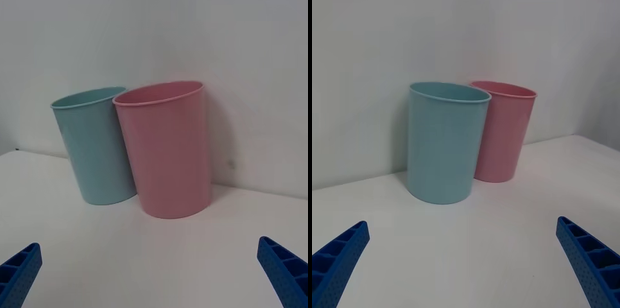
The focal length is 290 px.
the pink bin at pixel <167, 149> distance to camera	0.481 m
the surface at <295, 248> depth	0.415 m
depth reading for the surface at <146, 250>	0.465 m
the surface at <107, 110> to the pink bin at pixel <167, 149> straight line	0.149 m
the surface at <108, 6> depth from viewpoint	0.606 m
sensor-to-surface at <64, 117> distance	0.556 m
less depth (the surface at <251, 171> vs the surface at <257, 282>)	the surface at <257, 282>
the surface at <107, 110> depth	0.551 m
